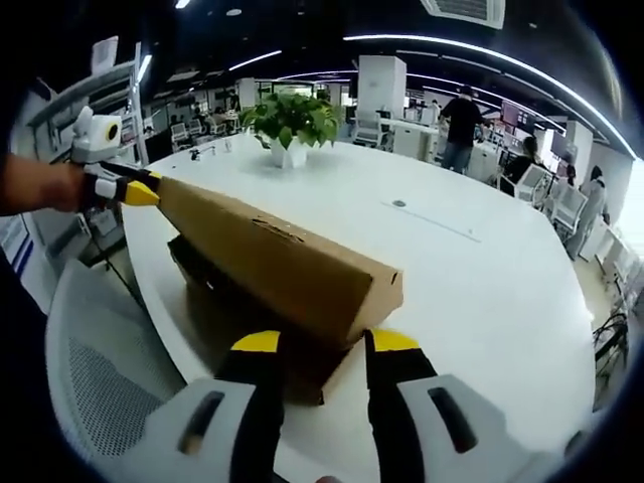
how far is it pixel (211, 251) to pixel (420, 103)
(in feet) Number only.
21.8
Along the viewing direction, how far away is pixel (387, 143) (feet)? Number only.
10.3
Can you see whether pixel (315, 173) or pixel (420, 103) is farther from the camera?
pixel (420, 103)
Could you figure out which of pixel (211, 251) and pixel (247, 92) is farther away?
pixel (247, 92)
I want the one farther from the camera, pixel (342, 217) or pixel (230, 124).
pixel (230, 124)
